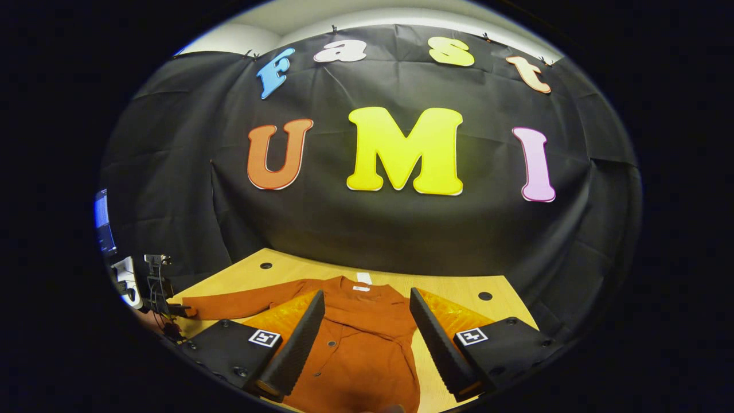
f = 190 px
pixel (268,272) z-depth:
24.3 inches
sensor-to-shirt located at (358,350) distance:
11.9 inches
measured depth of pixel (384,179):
22.4 inches
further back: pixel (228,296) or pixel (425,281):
pixel (425,281)
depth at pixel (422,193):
21.8 inches
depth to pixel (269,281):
21.9 inches
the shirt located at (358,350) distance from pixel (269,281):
16.9 inches
